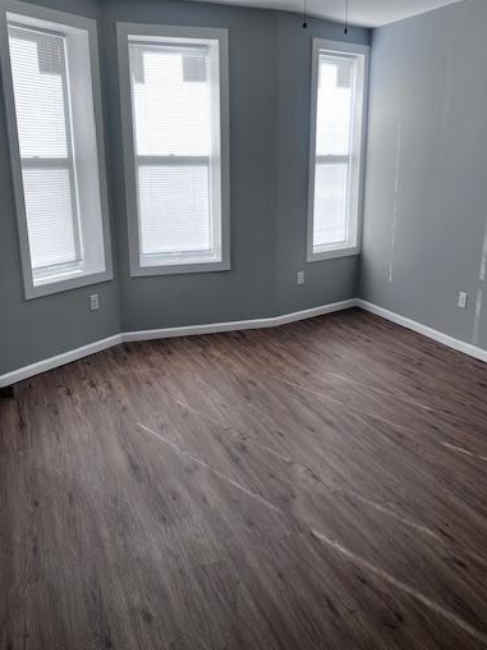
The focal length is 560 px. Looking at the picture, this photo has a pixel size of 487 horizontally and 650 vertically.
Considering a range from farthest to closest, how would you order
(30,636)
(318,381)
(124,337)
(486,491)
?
(124,337)
(318,381)
(486,491)
(30,636)

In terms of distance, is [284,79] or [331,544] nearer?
[331,544]

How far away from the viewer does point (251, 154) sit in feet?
15.3

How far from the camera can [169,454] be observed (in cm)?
302

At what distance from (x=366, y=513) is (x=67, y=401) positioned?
2.09 metres

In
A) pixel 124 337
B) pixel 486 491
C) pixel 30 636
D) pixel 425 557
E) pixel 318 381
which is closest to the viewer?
pixel 30 636

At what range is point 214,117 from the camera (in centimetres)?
452

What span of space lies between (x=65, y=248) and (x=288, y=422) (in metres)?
2.20

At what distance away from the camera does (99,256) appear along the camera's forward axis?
14.4ft

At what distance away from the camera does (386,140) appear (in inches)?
198

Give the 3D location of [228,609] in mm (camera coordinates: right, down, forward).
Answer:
(-54, 1006, 1986)

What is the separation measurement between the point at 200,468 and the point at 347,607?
110cm

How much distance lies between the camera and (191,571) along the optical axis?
218 cm

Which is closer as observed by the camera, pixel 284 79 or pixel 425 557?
pixel 425 557

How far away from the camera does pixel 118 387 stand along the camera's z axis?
3.89 meters

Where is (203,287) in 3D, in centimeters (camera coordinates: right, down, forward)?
(-34, -33, 484)

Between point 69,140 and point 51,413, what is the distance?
2.01m

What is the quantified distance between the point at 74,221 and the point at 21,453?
1949 mm

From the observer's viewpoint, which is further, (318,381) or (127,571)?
(318,381)

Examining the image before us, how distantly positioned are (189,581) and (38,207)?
2905 mm

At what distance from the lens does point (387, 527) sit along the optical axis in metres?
2.41

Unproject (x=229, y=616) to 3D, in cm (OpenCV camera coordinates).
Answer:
(-5, 101, 196)

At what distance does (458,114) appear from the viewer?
13.9ft
